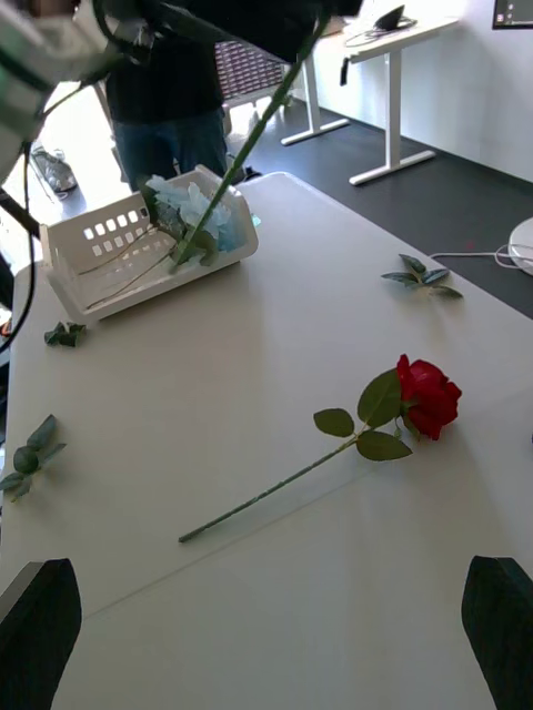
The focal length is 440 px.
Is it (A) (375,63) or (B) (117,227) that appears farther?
(A) (375,63)

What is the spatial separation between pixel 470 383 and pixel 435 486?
15.3 centimetres

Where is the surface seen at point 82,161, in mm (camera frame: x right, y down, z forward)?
(-1492, -1636, 3623)

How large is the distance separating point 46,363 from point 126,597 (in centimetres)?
44.5

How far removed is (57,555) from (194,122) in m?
1.193

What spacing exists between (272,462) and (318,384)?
0.421 ft

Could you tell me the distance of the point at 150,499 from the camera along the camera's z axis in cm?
50.2

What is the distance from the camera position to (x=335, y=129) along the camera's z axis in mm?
3469

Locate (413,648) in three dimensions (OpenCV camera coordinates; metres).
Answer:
(0.124, 0.238, 0.351)

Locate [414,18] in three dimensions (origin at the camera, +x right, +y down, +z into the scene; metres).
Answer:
(0.860, -1.896, 2.414)

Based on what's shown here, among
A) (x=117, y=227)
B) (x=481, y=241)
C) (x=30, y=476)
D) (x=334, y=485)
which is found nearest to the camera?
(x=334, y=485)

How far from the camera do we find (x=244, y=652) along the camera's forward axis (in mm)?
372

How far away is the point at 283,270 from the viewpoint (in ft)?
2.614

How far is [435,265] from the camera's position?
0.719 metres

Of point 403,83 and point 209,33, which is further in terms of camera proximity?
point 403,83

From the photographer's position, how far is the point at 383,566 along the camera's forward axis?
1.314ft

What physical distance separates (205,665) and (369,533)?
18.7 cm

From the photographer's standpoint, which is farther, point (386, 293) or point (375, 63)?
point (375, 63)

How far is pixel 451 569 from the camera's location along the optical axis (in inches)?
15.23

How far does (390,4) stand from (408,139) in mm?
763

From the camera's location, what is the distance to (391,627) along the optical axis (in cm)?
36.5

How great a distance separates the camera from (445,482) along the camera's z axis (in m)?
0.447

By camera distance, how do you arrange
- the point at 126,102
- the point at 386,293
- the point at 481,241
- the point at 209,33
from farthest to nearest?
the point at 481,241 > the point at 126,102 > the point at 386,293 > the point at 209,33
